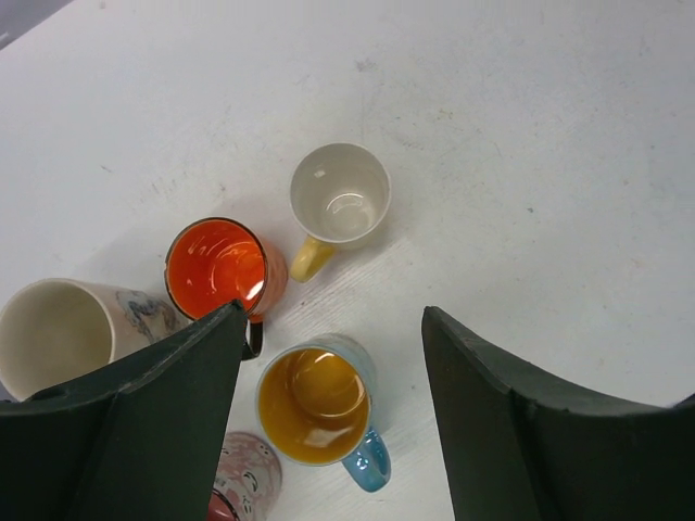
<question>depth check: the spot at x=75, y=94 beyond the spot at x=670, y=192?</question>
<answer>Yes.</answer>
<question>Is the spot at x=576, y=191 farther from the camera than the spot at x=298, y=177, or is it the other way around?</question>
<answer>The spot at x=576, y=191.</answer>
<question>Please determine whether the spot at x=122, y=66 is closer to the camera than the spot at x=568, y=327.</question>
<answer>No.</answer>
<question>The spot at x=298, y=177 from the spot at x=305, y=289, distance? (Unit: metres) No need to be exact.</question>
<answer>About 0.13 m.</answer>
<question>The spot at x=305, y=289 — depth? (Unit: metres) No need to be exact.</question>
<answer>About 0.42 m.</answer>
